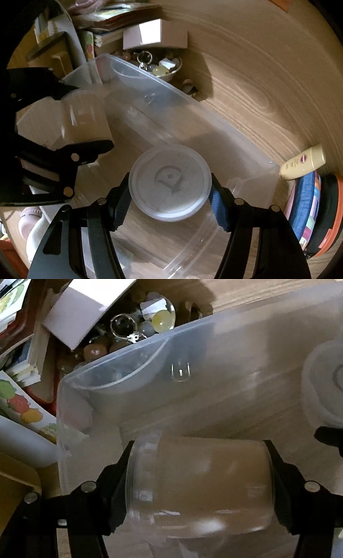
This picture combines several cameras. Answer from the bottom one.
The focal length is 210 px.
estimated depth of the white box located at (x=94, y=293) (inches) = 4.6
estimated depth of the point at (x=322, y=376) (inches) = 4.2
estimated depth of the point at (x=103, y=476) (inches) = 3.6
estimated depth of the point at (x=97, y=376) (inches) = 5.2
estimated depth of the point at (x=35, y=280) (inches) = 4.7
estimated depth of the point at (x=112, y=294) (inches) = 4.7
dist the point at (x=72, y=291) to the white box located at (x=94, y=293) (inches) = 0.6
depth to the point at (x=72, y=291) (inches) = 4.4
